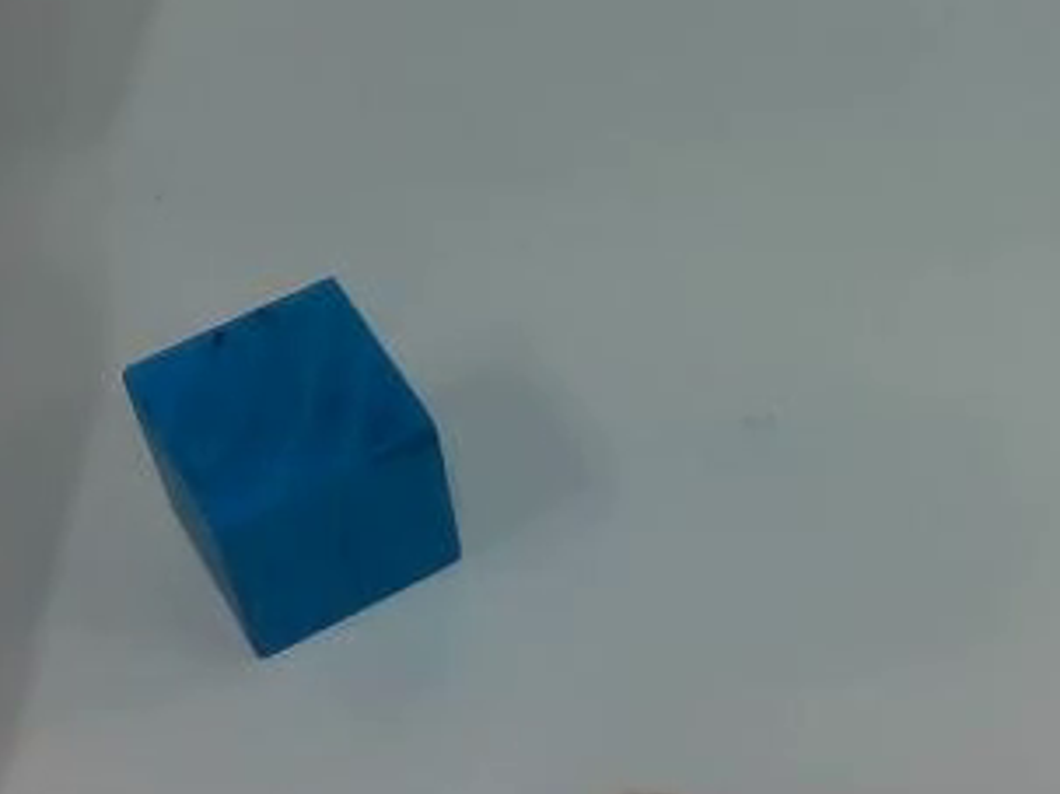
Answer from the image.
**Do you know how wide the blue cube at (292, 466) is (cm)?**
5.2 cm

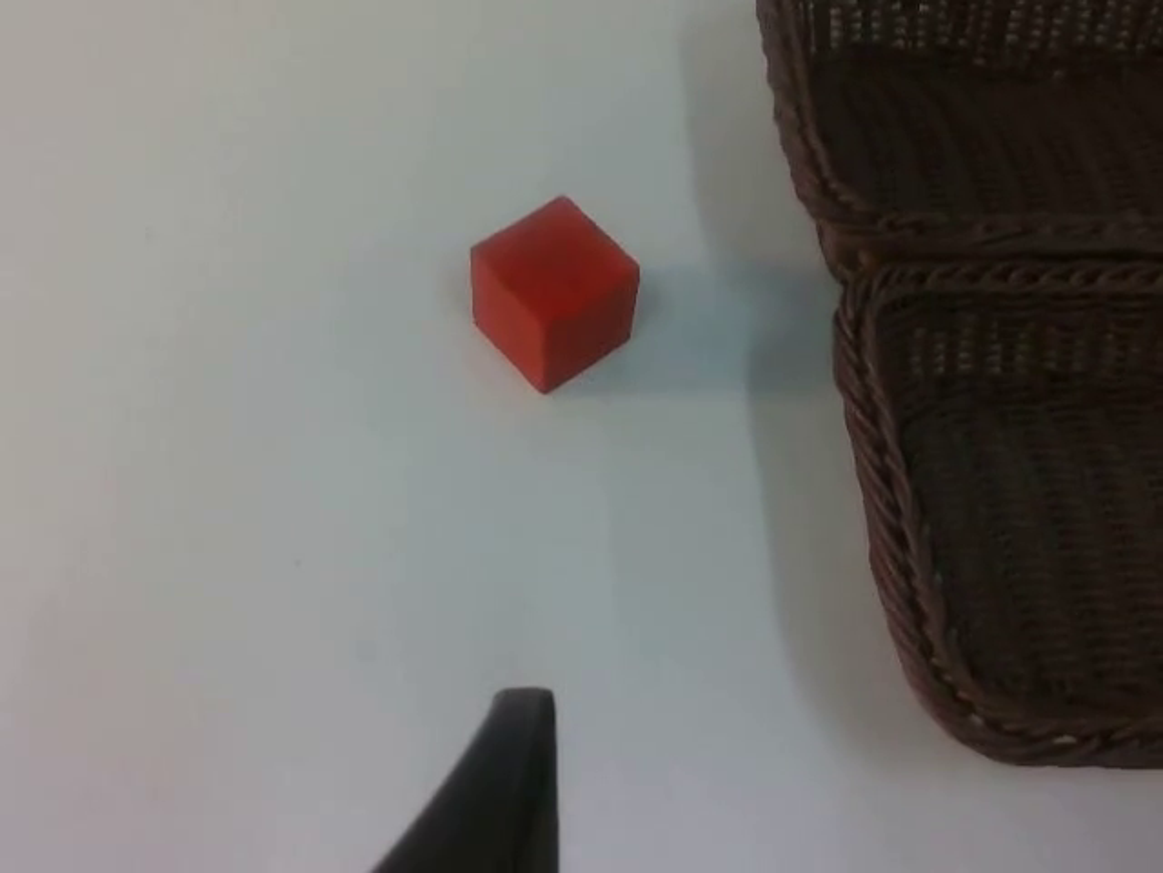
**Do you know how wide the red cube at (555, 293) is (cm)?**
6.6 cm

